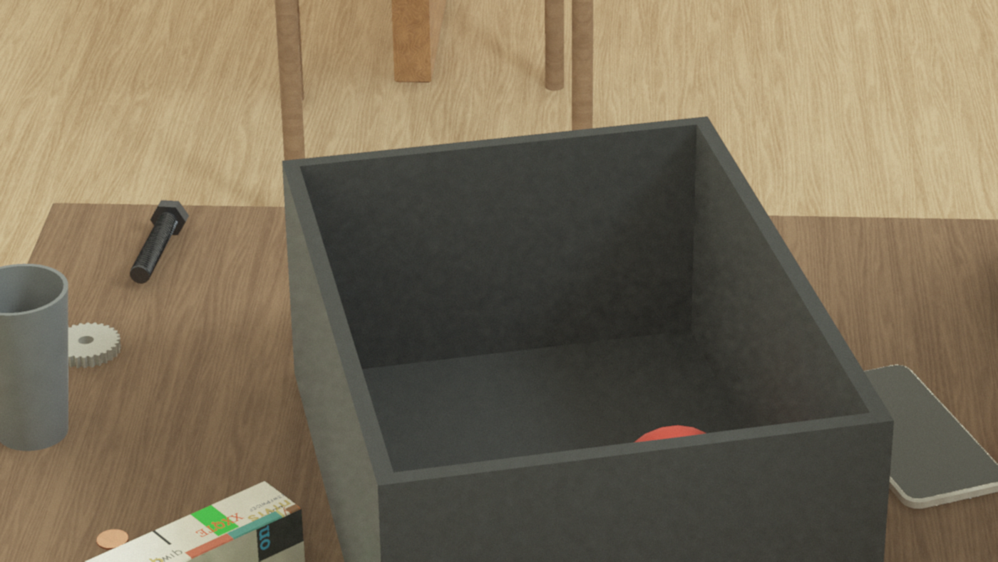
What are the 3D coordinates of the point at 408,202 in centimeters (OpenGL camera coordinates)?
(-6.2, 5.4, -185.6)

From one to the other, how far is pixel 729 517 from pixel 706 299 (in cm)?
36.8

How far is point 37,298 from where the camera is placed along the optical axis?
183.4 centimetres

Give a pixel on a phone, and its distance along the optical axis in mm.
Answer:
(929,445), 1812 mm

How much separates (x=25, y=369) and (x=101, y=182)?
75.79 inches

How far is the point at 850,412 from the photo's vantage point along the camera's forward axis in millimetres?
1589

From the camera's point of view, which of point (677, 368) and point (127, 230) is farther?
point (127, 230)

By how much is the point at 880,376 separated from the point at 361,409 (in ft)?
1.564

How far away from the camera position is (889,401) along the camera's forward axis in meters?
1.860

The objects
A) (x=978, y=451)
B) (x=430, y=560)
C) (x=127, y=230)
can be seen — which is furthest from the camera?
(x=127, y=230)

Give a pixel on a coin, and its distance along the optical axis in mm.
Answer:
[112,539], 1740 mm

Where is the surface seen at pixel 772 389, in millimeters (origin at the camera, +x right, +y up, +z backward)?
(178, -70, -1754)

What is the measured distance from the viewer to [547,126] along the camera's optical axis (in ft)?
12.560

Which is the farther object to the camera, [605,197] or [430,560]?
[605,197]

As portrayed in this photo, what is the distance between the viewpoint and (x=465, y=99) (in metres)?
3.907

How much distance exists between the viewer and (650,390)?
188.6 cm

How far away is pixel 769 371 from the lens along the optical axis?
1756 millimetres

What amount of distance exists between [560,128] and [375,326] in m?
1.948

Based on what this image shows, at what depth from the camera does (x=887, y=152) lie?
3.745 metres
